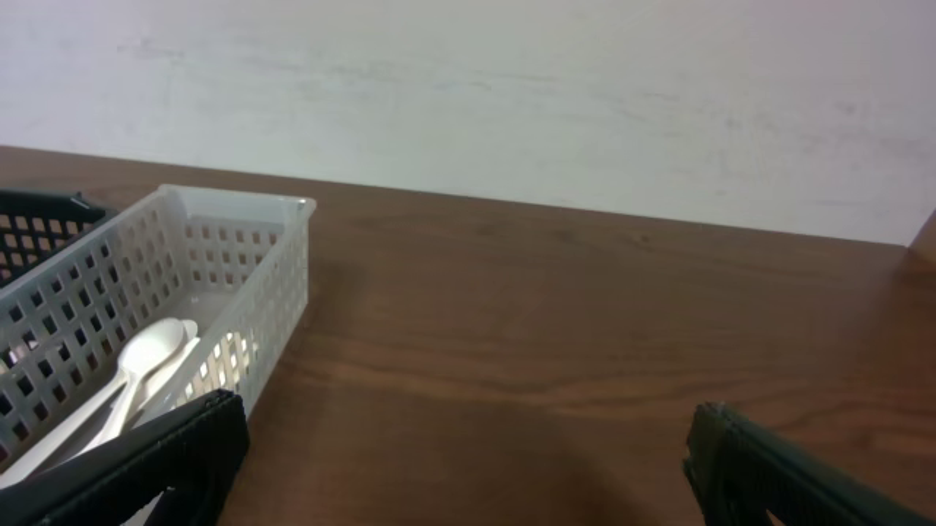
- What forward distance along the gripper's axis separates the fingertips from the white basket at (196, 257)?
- Something like 27.5 cm.
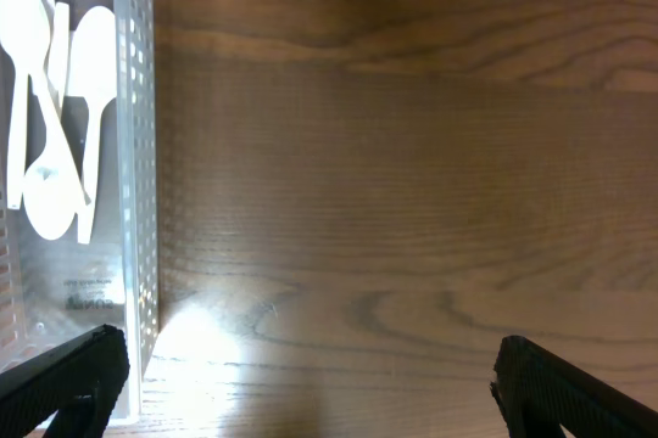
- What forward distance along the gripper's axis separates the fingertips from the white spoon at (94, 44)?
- Something like 23.0 cm.
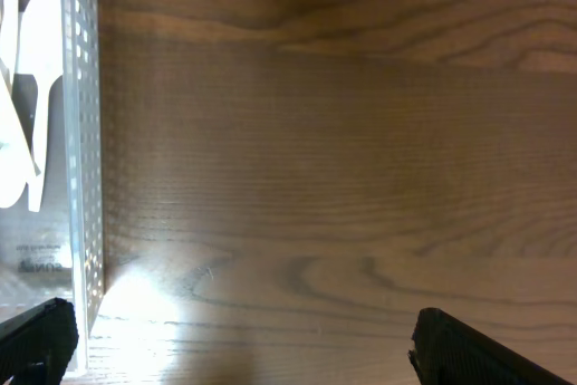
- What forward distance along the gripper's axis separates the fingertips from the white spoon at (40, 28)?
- Something like 22.8 cm.
